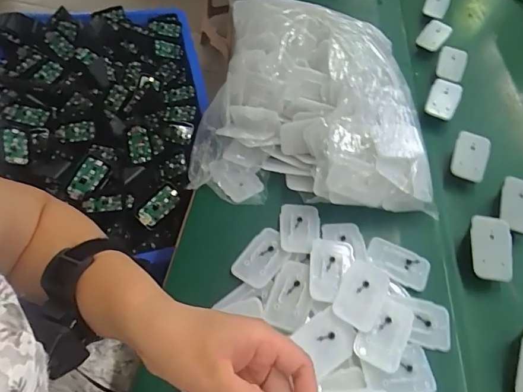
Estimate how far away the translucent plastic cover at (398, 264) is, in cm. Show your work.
Edge pixels: (367, 248), (428, 278)
True span ~ 7.5 cm
Span in the image = sqrt((428 - 367)**2 + (278 - 248)**2) = 68 px
Focal length ~ 400 px
Distance = focal length * true span / span in the image = 400 * 7.5 / 68 = 44.1 cm
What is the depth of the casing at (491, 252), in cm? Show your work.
Edge pixels: (490, 216), (492, 280)
True span ~ 7.2 cm
Span in the image = sqrt((492 - 490)**2 + (280 - 216)**2) = 64 px
Distance = focal length * true span / span in the image = 400 * 7.2 / 64 = 45.0 cm
